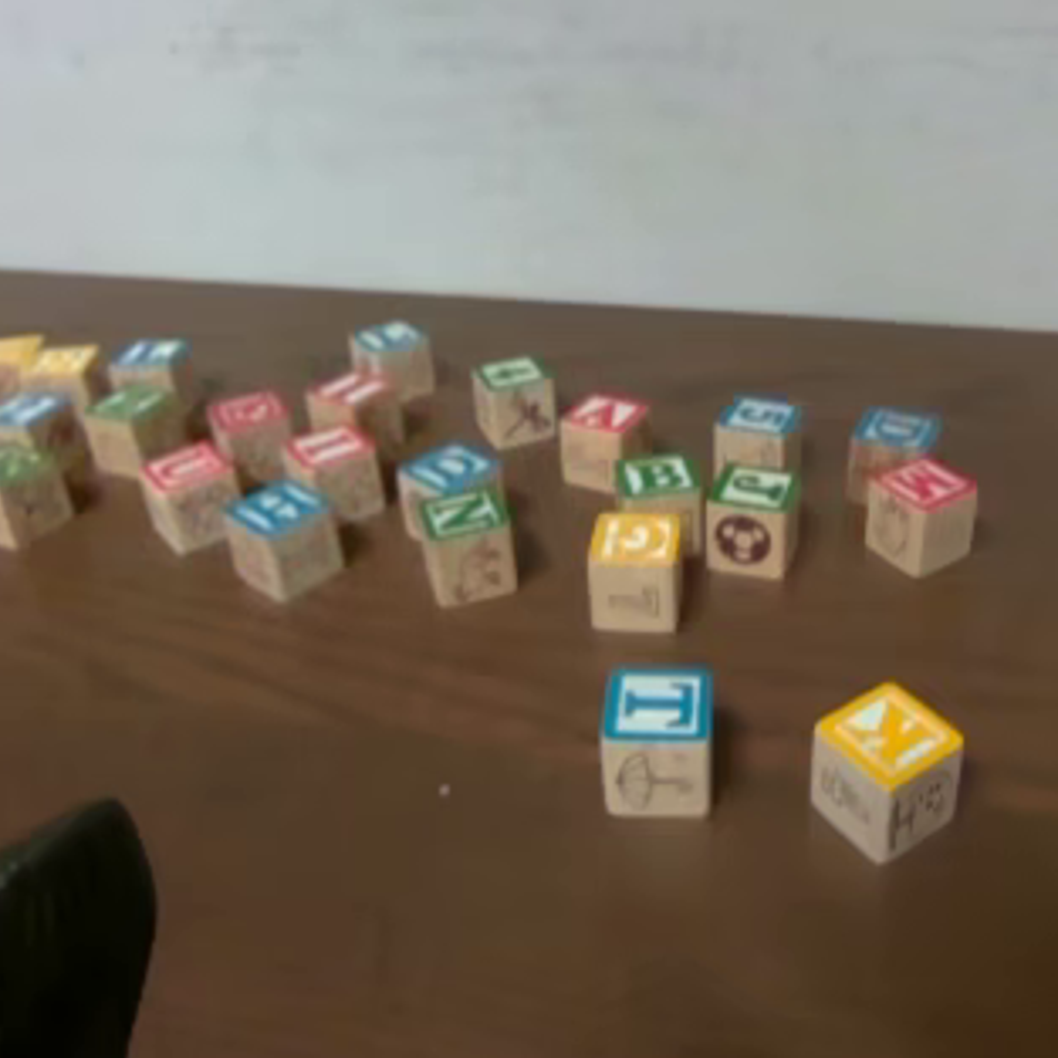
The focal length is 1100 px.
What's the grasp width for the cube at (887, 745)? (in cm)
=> Approx. 4.5 cm
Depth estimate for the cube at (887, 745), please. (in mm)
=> Approx. 297 mm
